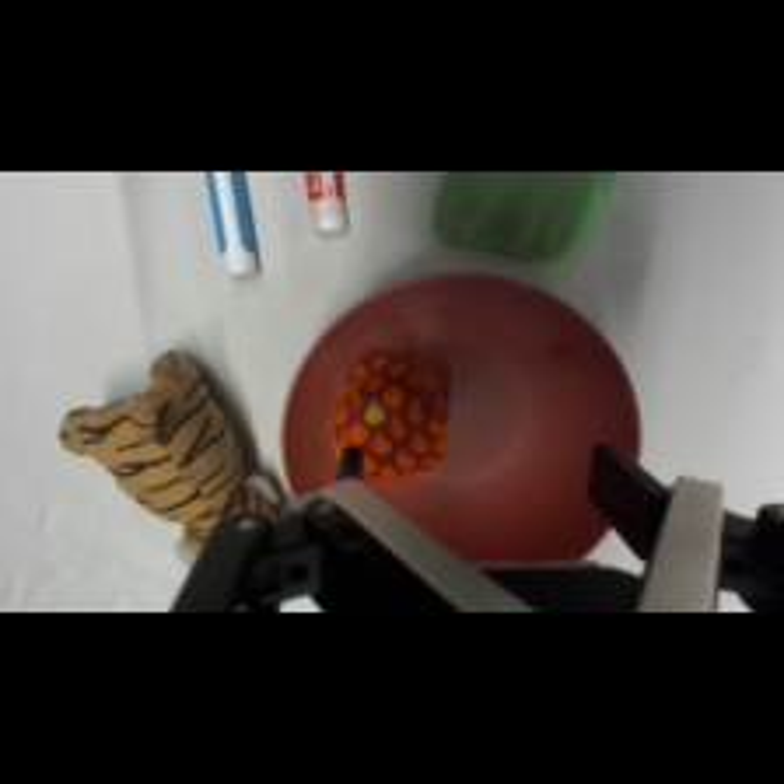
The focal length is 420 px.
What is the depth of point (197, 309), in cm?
25.5
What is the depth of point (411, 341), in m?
0.24
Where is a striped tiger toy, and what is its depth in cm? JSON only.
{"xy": [173, 449], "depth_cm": 21.2}
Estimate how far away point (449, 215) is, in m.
0.21
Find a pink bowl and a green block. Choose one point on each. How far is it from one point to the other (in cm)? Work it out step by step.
Pink bowl: pixel (533, 386), depth ~ 24.4 cm
Green block: pixel (533, 215), depth ~ 19.8 cm
Gap across the image ~ 8.1 cm
Depth gap = 24.4 - 19.8 = 4.6 cm
Total distance = sqrt(gap across the image**2 + depth gap**2) = sqrt(8.1**2 + 4.6**2) = 9.3 cm
